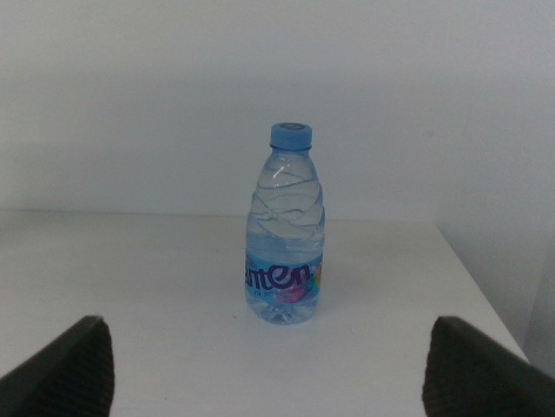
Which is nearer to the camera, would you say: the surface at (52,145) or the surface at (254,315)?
The surface at (254,315), I think.
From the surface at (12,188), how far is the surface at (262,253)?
About 39.6 cm.
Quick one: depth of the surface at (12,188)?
Somewhere near 65.8 cm.
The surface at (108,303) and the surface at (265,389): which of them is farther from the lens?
Probably the surface at (108,303).
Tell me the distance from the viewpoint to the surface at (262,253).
The camera is 43.9 cm from the surface at (262,253).
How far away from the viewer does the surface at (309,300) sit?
It's 45.8 cm away.
